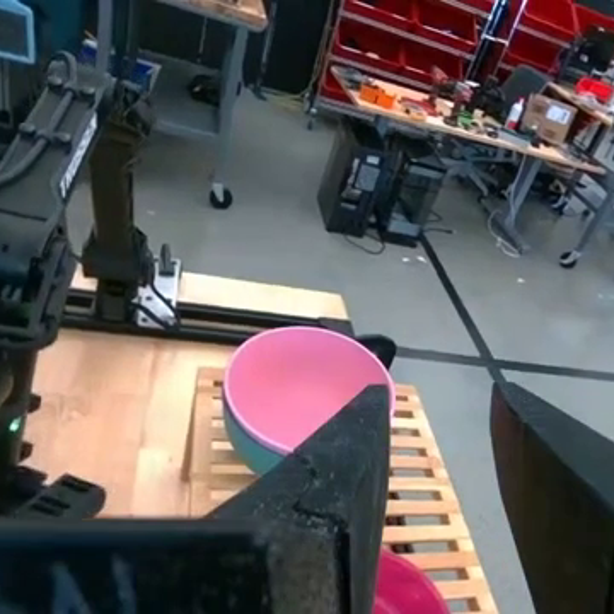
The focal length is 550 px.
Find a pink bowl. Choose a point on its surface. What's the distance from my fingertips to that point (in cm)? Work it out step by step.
Where the fingertips would meet: pixel (439, 405), depth ≈ 10.9 cm
Pink bowl: pixel (301, 369), depth ≈ 53.4 cm
Ahead = object depth - fingertip depth = 53.4 - 10.9 = 42.5 cm
Right of the fingertips ≈ -9.2 cm
Down from the fingertips ≈ 3.7 cm
Straight-line distance = √(ahead² + right² + down²) = √(42.5² + (-9.2)² + 3.7²) = 43.6 cm
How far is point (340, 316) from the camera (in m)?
1.047
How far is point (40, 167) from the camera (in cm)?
38.6
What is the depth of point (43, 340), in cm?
34.5
